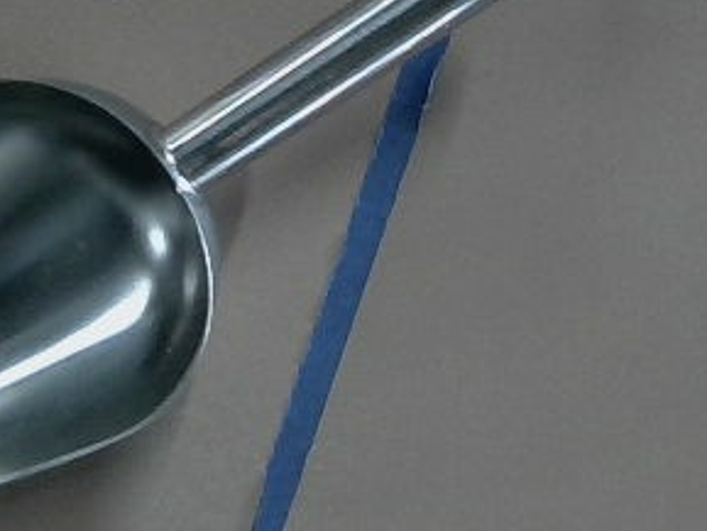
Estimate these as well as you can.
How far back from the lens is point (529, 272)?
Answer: 32.0 centimetres.
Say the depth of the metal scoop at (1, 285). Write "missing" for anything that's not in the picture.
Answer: 28.6 centimetres.
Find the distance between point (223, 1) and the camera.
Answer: 30.2 centimetres.
